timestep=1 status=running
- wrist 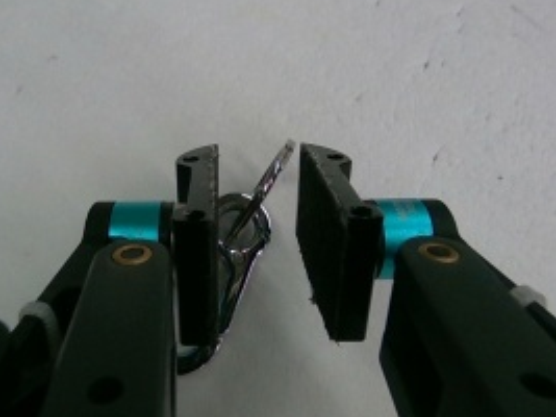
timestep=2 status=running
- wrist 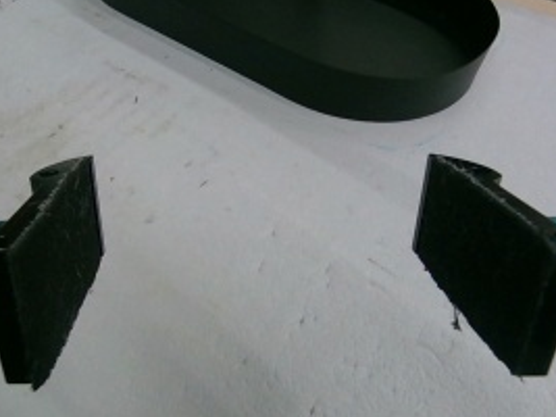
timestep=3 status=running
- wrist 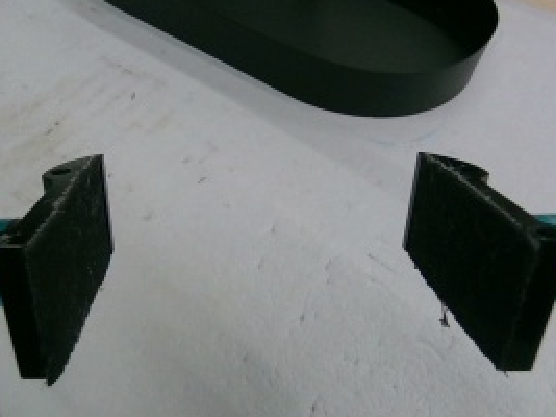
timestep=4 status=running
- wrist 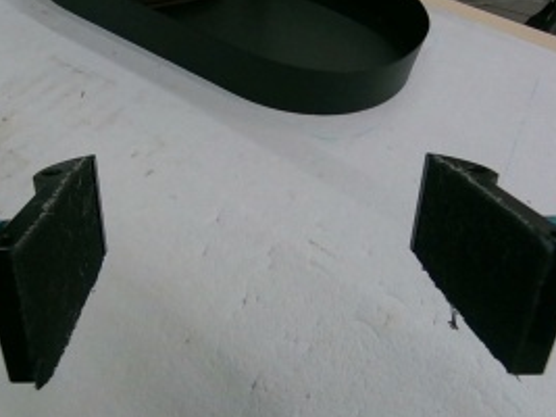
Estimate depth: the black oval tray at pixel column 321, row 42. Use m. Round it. 0.31m
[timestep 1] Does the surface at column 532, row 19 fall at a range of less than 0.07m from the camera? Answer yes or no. no
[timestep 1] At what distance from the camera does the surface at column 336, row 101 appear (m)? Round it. 0.14m
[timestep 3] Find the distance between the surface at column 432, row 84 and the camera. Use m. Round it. 0.25m
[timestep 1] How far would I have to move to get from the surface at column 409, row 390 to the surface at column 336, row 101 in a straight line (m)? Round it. 0.09m
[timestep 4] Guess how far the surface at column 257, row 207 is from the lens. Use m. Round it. 0.21m
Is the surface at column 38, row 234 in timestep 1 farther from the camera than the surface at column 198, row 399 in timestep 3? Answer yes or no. no
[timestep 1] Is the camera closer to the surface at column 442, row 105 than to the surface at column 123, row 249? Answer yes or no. no
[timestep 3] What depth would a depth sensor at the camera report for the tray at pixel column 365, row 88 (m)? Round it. 0.24m
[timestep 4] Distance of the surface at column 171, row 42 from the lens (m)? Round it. 0.26m
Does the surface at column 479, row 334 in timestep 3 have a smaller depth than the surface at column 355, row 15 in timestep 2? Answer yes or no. yes
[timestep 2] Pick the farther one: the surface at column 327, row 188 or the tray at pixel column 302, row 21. the tray at pixel column 302, row 21
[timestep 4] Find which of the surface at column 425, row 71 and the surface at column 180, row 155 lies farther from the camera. the surface at column 425, row 71
